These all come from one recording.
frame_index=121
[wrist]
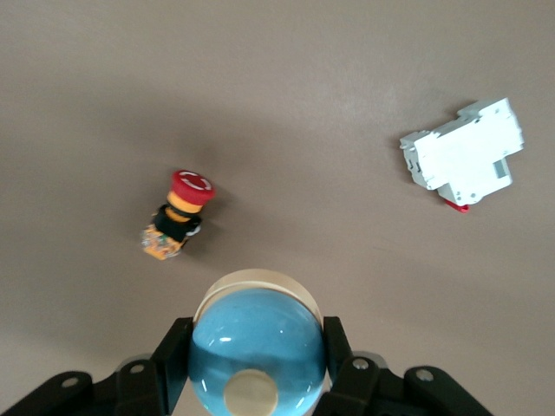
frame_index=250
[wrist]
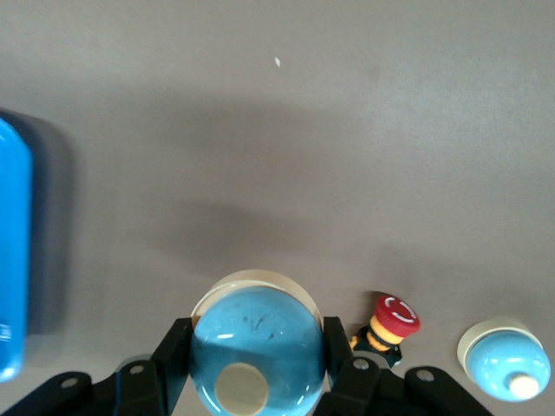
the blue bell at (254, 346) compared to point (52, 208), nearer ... the blue bell at (254, 346)
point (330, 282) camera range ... 289 mm
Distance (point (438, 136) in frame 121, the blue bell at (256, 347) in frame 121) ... 212 mm
